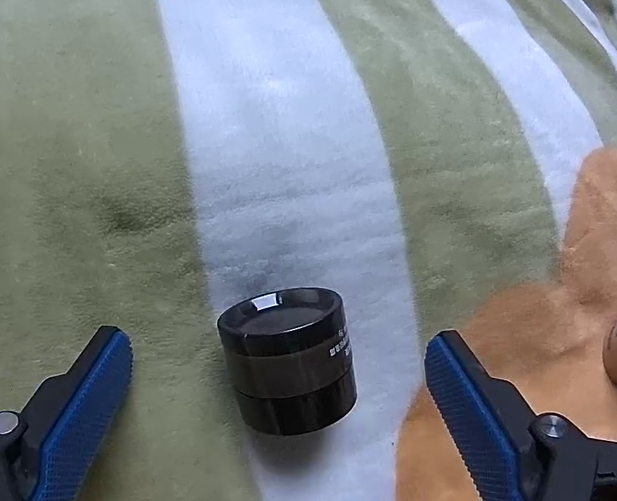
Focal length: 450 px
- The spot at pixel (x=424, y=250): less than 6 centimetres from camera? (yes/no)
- no
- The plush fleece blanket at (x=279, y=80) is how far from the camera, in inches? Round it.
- Somewhere near 5 inches.
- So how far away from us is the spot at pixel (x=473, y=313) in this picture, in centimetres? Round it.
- 14 centimetres, roughly.
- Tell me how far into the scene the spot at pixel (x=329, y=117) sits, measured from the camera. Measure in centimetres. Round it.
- The depth is 14 centimetres.
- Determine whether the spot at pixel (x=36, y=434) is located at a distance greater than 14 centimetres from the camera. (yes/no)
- no
